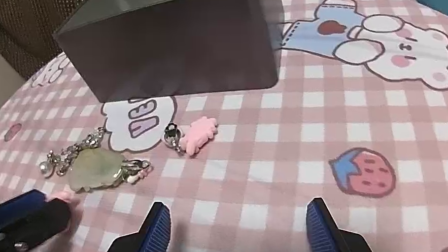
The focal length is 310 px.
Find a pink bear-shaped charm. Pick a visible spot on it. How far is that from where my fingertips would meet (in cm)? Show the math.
Where the fingertips would meet: at (237, 220), depth ≈ 12.9 cm
Pink bear-shaped charm: at (203, 129), depth ≈ 16.9 cm
Forward = object depth - fingertip depth = 16.9 - 12.9 = 4.0 cm
Right of the fingertips ≈ -1.9 cm
Down from the fingertips ≈ -4.0 cm
Distance = √(forward² + right² + down²) = √(4.0² + (-1.9)² + (-4.0)²) = 6.0 cm
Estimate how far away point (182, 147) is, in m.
0.167
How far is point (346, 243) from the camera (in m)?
0.088
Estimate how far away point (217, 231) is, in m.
0.134
